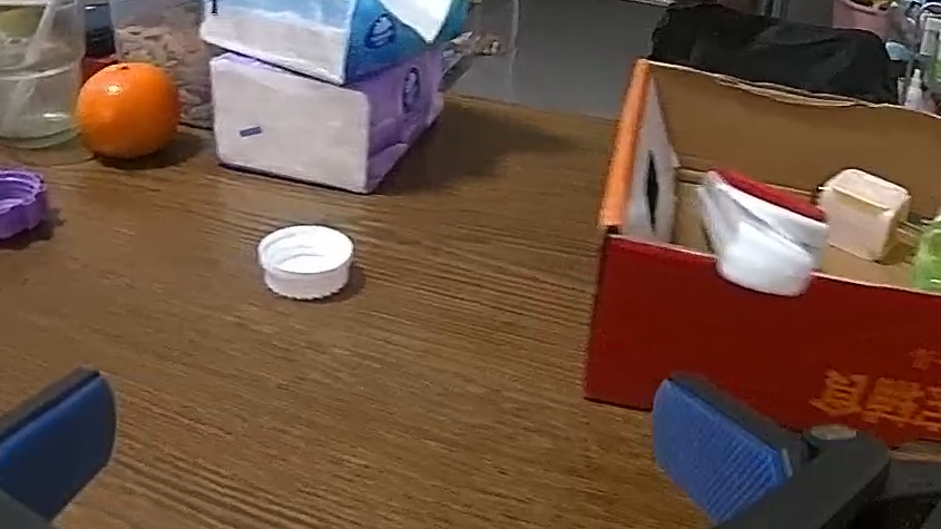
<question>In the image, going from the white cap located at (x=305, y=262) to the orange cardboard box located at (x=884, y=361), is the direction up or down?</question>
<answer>Down</answer>
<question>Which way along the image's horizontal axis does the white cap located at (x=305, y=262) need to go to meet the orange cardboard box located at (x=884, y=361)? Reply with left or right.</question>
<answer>Right</answer>
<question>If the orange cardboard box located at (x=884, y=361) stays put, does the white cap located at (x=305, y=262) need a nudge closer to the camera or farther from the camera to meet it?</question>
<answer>Closer</answer>
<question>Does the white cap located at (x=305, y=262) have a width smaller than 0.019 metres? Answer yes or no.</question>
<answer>No</answer>
